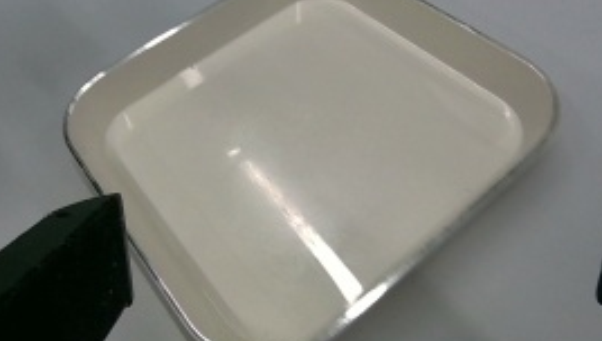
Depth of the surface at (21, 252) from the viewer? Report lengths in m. 0.070
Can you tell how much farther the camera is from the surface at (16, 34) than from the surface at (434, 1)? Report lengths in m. 0.036
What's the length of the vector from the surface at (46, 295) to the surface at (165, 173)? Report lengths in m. 0.130
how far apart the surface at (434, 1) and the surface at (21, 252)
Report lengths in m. 0.216
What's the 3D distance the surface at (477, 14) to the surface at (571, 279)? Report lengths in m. 0.130
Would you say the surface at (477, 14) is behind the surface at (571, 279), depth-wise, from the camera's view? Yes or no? Yes.
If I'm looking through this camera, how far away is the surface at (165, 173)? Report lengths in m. 0.195
